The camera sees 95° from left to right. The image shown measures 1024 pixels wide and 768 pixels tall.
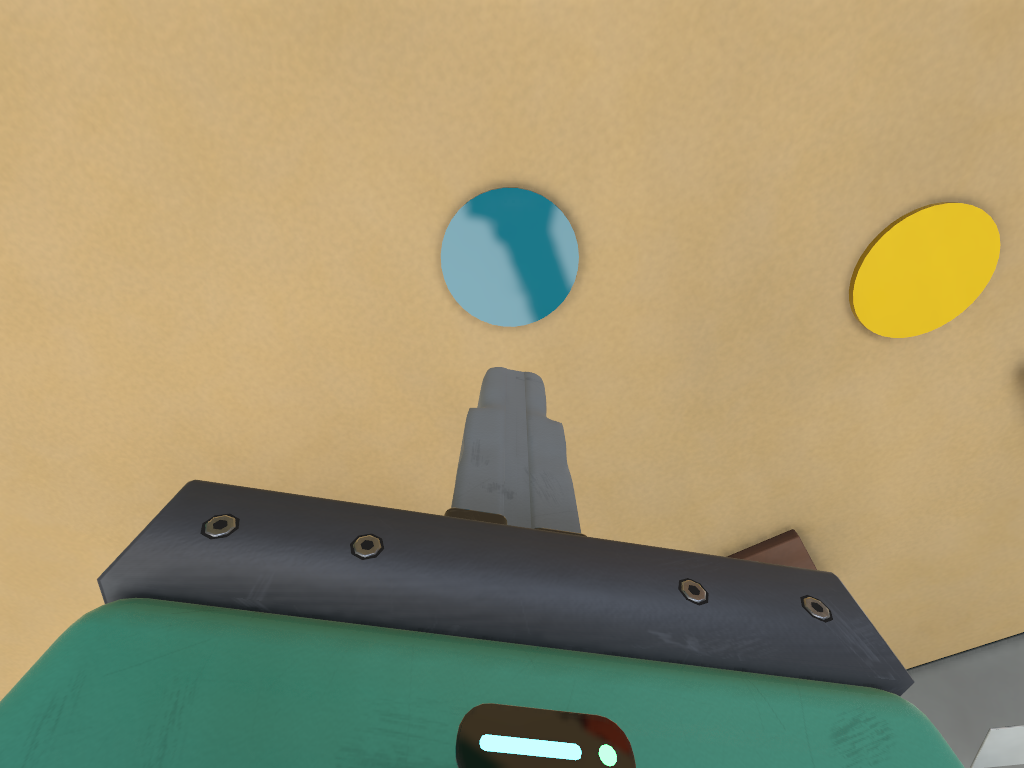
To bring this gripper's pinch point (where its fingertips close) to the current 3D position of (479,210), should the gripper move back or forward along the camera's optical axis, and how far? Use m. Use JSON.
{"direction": "forward", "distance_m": 0.158}

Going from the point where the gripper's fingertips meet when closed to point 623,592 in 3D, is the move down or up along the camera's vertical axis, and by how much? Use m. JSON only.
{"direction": "down", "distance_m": 0.028}

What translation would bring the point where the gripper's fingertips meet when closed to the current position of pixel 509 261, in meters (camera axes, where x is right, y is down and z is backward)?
(-0.001, -0.092, -0.174)

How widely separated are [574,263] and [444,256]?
0.094 meters

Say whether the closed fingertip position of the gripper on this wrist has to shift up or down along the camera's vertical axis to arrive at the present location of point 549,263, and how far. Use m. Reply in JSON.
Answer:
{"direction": "up", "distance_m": 0.091}

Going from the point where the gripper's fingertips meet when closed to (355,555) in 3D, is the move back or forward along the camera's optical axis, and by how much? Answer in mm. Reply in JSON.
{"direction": "back", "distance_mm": 98}

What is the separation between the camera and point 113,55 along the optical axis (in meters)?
0.284

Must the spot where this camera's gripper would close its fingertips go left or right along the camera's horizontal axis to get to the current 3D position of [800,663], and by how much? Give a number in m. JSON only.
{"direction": "right", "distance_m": 0.041}

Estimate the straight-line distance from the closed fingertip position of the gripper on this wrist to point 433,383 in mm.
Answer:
237

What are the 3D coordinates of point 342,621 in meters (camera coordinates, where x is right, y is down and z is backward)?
(-0.022, 0.031, -0.060)

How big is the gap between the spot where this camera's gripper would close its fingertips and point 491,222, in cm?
19.9

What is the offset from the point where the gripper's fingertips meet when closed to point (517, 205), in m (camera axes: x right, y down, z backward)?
(0.004, -0.126, -0.156)

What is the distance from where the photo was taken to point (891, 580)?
1.668ft

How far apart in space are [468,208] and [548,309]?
93mm

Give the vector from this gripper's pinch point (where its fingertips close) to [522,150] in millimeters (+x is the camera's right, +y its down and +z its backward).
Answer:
(8, -158, -145)

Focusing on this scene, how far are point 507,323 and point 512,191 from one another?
0.312ft

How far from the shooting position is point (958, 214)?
324 mm

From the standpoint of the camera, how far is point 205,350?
0.377 m

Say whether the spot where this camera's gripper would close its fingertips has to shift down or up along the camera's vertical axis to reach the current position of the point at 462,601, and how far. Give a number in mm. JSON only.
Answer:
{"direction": "down", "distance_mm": 26}

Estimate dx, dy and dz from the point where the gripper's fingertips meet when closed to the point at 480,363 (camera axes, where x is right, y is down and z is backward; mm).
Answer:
(-25, -20, -219)
